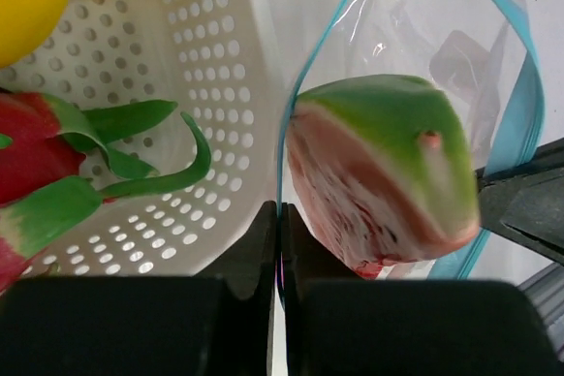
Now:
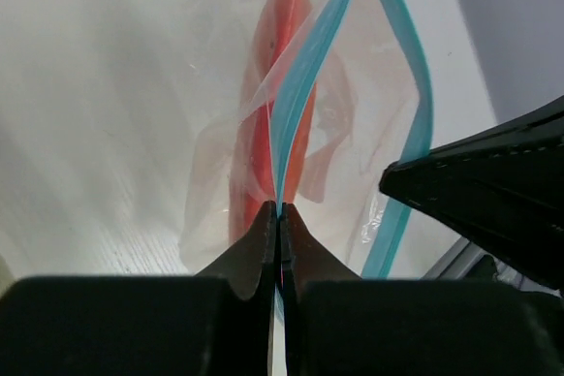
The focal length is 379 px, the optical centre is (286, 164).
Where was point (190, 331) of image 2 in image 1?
on the gripper
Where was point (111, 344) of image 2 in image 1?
on the gripper
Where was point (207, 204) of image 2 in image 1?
hidden
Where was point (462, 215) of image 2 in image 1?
moved
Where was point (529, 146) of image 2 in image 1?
moved
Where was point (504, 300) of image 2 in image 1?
on the gripper
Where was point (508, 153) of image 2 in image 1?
moved
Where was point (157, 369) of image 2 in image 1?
on the gripper
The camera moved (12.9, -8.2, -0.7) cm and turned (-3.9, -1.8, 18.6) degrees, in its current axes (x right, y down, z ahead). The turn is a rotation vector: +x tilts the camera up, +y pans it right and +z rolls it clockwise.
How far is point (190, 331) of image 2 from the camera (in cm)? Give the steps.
Same point in image 1: it moves with the camera, so can't triangulate
Estimated depth ≈ 3.0 cm
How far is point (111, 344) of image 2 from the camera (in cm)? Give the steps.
Same point in image 1: it moves with the camera, so can't triangulate
Estimated depth ≈ 3.0 cm
